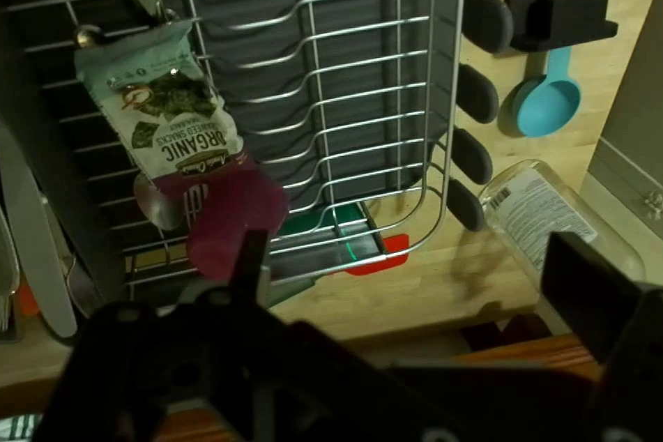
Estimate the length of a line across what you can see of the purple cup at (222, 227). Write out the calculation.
True size: about 9.8 cm
Endpoints: (189, 259), (272, 180)
Apparent size = sqrt((272 - 189)^2 + (259 - 180)^2) = 115 px
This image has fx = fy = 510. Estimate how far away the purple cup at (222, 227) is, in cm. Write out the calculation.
Distance from the camera = focal length * true size / apparent size = 510 * 9.8 / 115 = 43.5 cm
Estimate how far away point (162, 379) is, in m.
0.109
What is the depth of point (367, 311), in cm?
73.5
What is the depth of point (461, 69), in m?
0.410
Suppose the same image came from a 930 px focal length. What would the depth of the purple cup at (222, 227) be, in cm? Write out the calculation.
Distance from the camera = focal length * true size / apparent size = 930 * 9.8 / 115 = 79.3 cm
